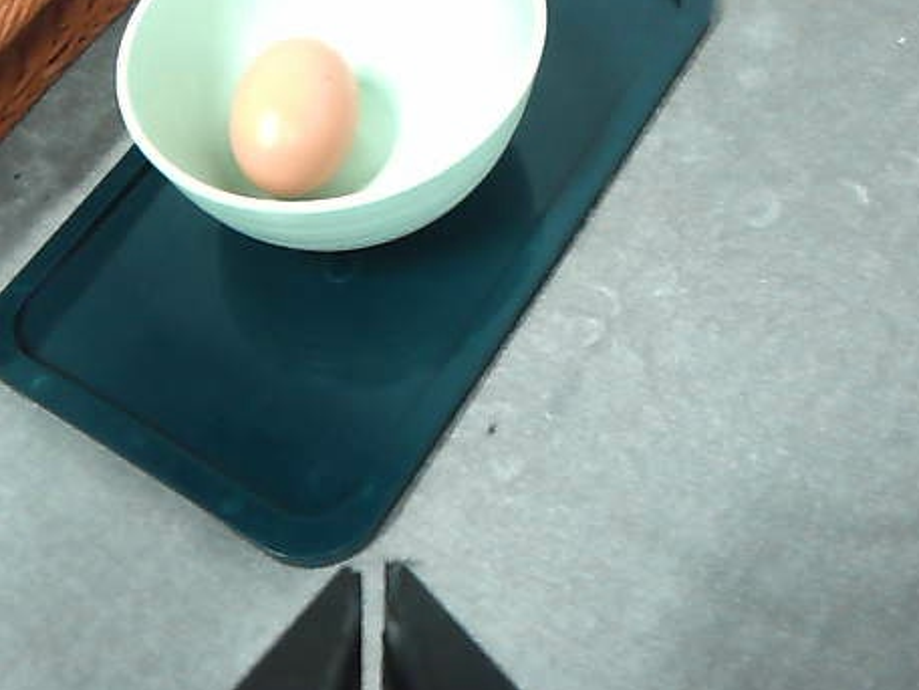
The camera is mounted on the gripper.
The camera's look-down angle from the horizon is 62 deg.
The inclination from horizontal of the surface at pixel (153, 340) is 1 deg.
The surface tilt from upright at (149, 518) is 90 deg.
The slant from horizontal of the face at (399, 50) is 41 deg.
